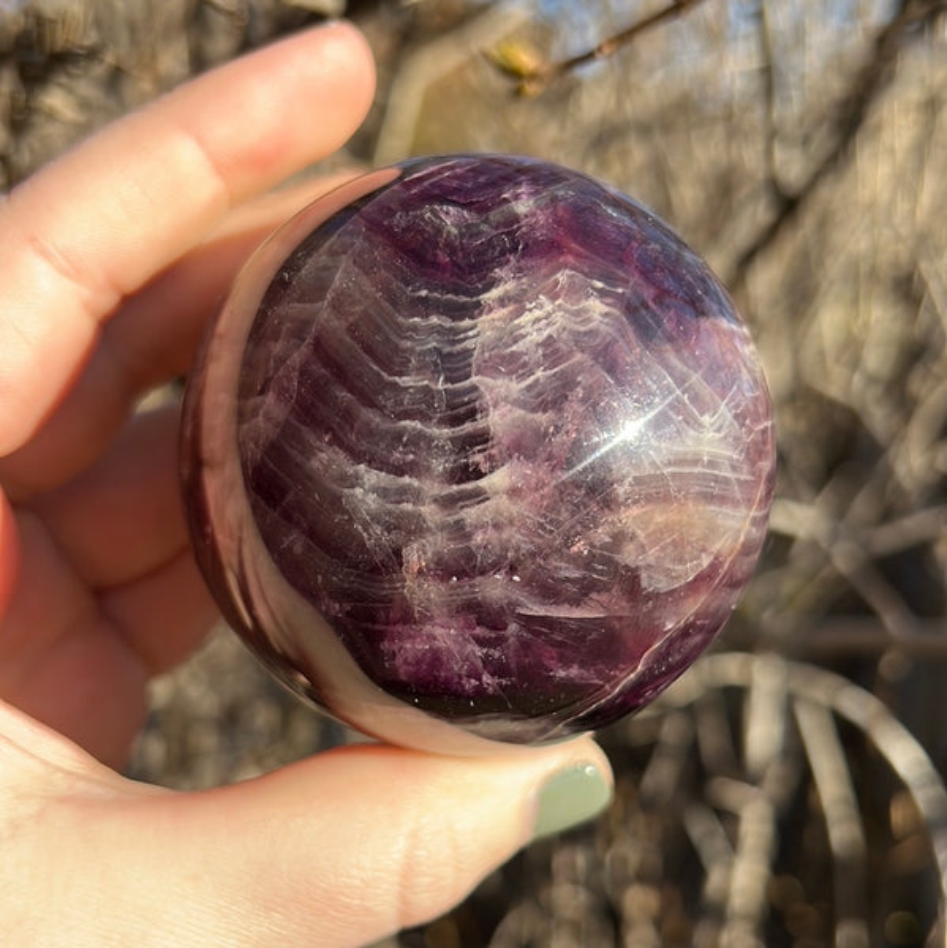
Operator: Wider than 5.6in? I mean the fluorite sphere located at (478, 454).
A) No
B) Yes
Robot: A
